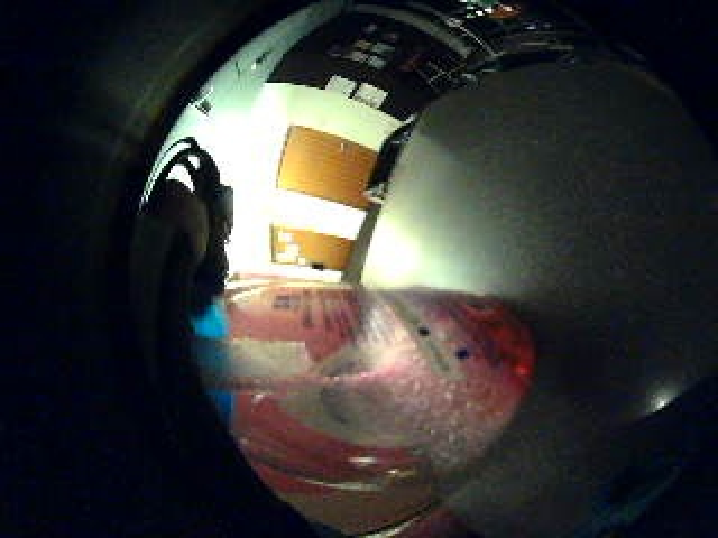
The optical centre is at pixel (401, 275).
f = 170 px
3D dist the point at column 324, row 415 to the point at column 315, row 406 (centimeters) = 0.2
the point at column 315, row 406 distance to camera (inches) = 0.8
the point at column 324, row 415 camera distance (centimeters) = 2.1
